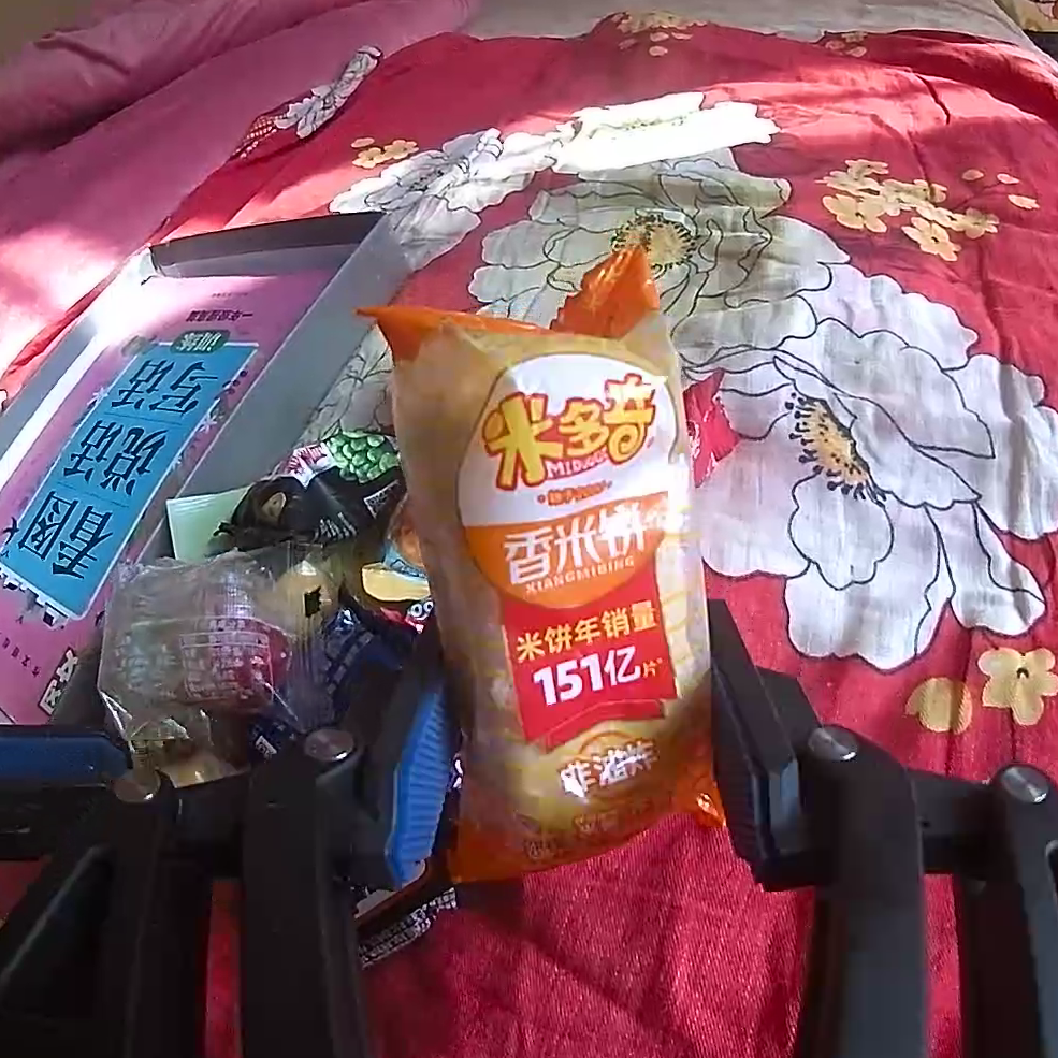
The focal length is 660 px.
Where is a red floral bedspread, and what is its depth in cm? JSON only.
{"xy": [1047, 499], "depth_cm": 16.5}
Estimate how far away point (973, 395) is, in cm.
18.5
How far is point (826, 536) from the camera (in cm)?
17.6
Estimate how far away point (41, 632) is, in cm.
21.3
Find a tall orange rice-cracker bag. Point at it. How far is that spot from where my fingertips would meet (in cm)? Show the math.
Where the fingertips would meet: pixel (588, 630), depth ≈ 12.9 cm
Tall orange rice-cracker bag: pixel (546, 455), depth ≈ 8.8 cm
Ahead = object depth − fingertip depth = 8.8 − 12.9 = -4.1 cm
Right of the fingertips ≈ -0.6 cm
Down from the fingertips ≈ -3.6 cm
Straight-line distance = √(ahead² + right² + down²) = √((-4.1)² + (-0.6)² + (-3.6)²) = 5.5 cm
